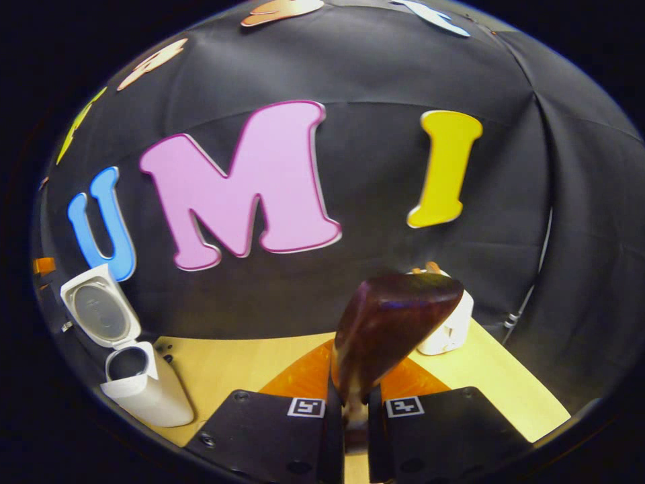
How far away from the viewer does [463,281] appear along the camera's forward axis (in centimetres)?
51.9

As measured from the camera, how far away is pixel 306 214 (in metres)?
0.383

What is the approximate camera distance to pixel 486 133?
34.2 cm

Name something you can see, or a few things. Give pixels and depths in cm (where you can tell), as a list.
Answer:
- white chopstick holder (452, 329): 35.5 cm
- light wooden table (237, 363): 49.1 cm
- dark wooden spoon (395, 323): 5.3 cm
- rice cooker (143, 390)

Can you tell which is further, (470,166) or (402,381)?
(470,166)

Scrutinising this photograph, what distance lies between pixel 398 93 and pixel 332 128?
16.0 cm

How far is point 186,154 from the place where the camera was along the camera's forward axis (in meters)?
0.298

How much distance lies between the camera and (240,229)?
379 mm

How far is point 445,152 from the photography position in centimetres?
36.4

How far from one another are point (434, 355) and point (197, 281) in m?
0.586

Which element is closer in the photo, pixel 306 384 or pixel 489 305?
pixel 306 384

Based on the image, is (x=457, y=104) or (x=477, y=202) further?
(x=477, y=202)

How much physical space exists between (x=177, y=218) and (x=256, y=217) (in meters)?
0.164

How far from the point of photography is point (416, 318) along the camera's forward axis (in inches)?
2.05

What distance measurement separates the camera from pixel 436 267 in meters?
0.459

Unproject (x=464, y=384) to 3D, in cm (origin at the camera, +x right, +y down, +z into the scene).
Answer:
(28.5, 34.1, 28.2)

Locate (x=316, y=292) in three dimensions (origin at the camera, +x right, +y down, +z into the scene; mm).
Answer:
(-15, 135, 499)

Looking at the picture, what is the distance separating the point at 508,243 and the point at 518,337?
40.5 centimetres
